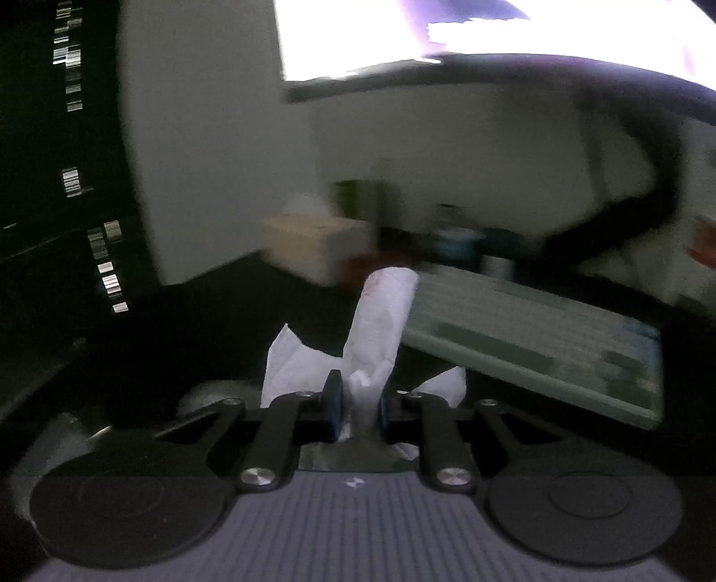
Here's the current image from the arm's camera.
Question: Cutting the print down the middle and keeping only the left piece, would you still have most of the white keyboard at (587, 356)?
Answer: No

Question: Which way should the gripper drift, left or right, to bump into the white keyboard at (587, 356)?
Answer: Right

